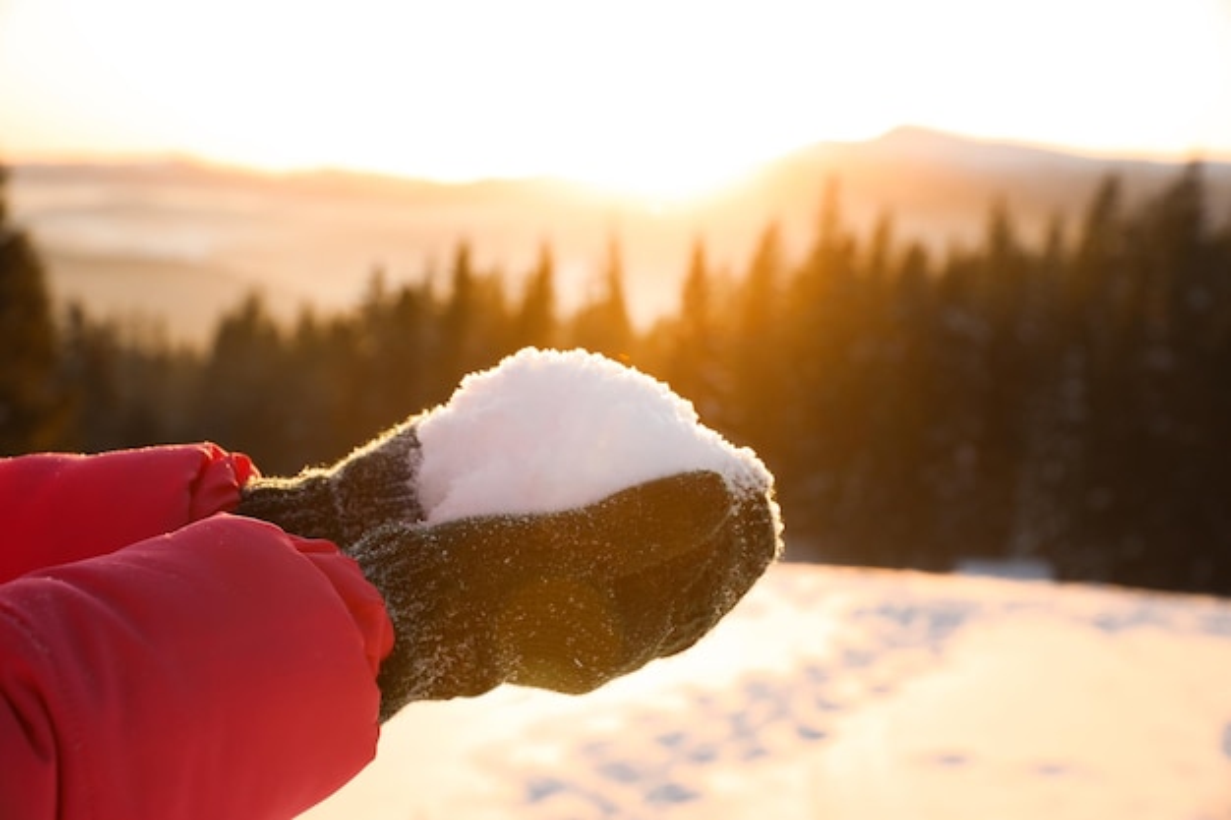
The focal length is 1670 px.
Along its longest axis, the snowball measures 16.5 centimetres.
